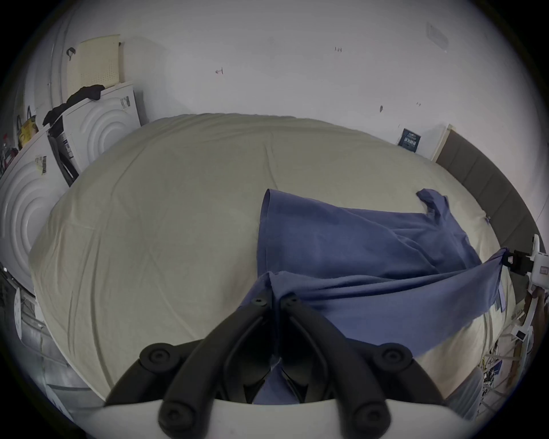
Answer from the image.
Say whether pixel (197, 175) is located less than 70 centimeters from the camera that shot this. True or false?
true
Say whether pixel (157, 227) is located less than 10 centimeters from the camera that shot this. True or false?
false
Say whether pixel (170, 321) is located less than 25 centimeters from the camera that shot this. True or false?
true
Say whether pixel (360, 167) is located less than 60 centimeters from the camera that shot this. True or false?
true
Say whether pixel (156, 165) is located less than 10 centimeters from the camera that shot this. True or false?
false
